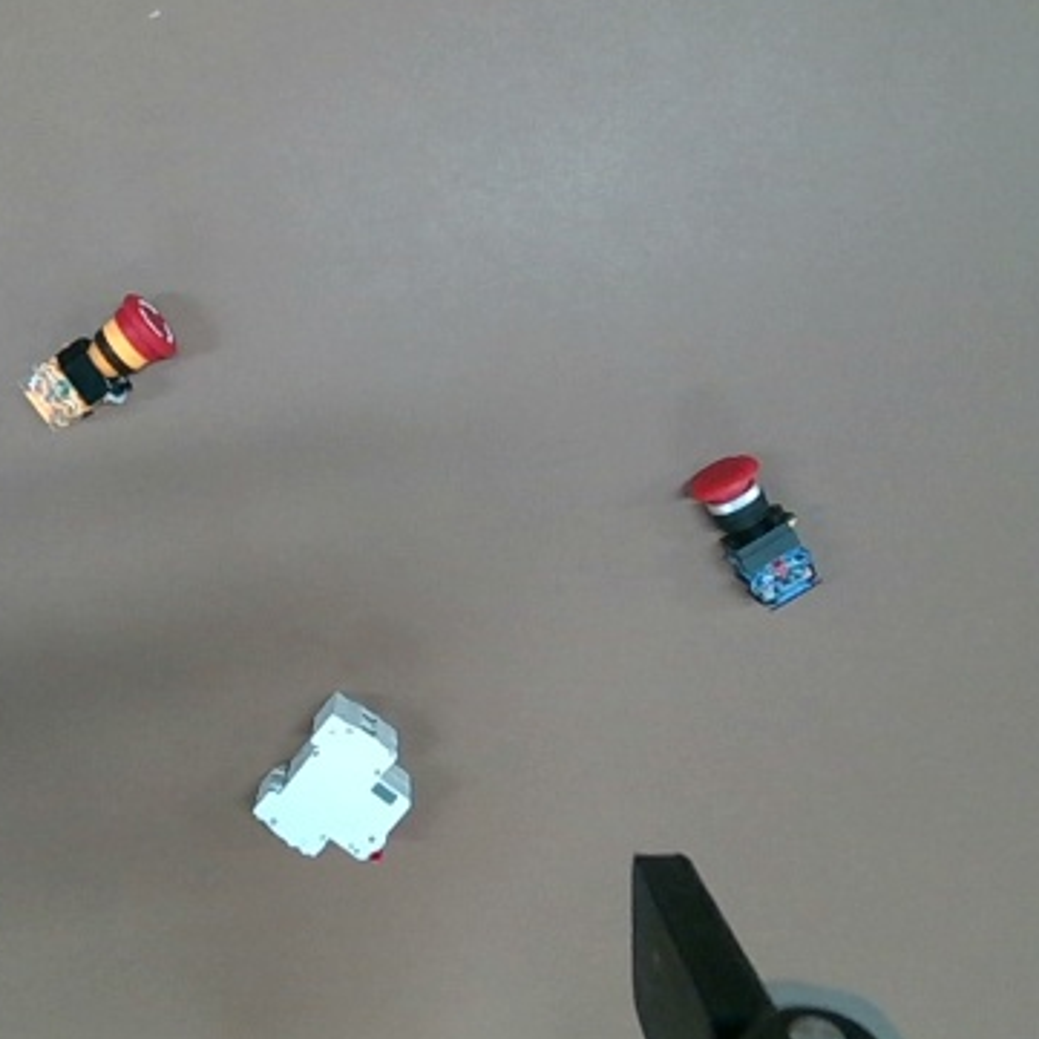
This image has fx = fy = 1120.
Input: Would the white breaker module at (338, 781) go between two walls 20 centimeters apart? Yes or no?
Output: Yes
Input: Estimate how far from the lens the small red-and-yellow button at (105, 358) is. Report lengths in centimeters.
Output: Depth: 57.3 centimeters.
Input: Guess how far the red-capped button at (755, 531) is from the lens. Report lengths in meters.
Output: About 0.583 meters.
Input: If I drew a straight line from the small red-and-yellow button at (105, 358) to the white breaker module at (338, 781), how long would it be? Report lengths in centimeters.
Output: Best guess: 25.6 centimeters.
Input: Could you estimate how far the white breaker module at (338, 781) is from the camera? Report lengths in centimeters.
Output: Approximately 59.9 centimeters.
